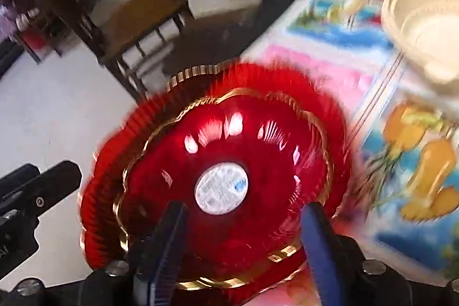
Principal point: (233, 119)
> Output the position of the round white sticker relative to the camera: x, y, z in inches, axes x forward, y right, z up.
(9.4, -0.6, -1.8)
